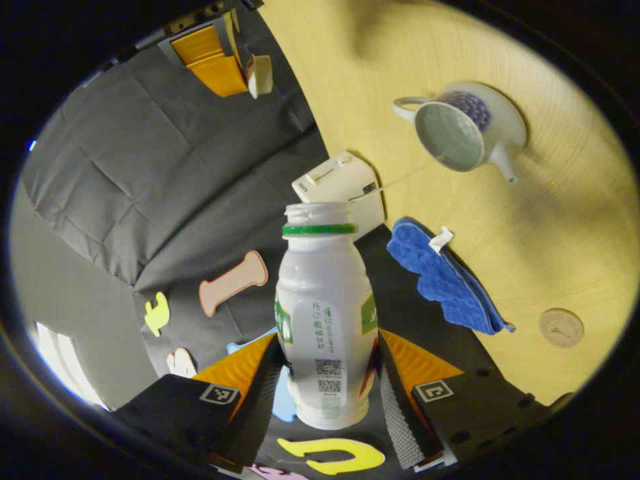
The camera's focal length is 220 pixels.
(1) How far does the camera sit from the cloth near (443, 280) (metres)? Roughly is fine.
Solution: 0.33 m
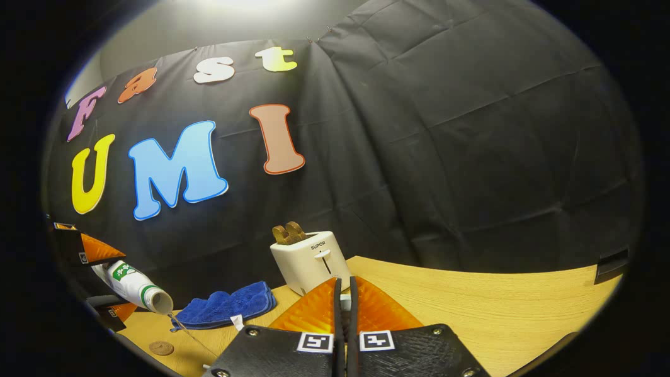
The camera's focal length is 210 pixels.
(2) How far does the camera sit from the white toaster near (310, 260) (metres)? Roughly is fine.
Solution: 0.29 m
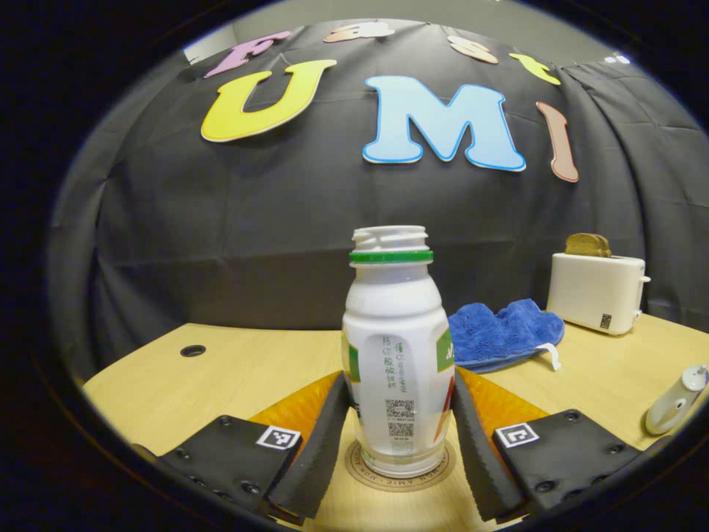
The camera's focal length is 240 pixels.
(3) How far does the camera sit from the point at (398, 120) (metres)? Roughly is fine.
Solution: 0.41 m
